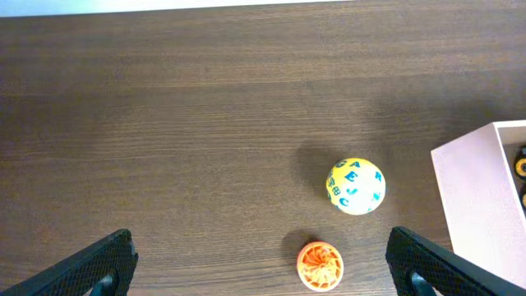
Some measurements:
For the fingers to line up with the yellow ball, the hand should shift 9.8 cm to the right.
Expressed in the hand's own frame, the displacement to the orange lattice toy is 6.3 cm to the right, 17.3 cm down and 14.1 cm forward.
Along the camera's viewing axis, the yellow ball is 29.0 cm out.
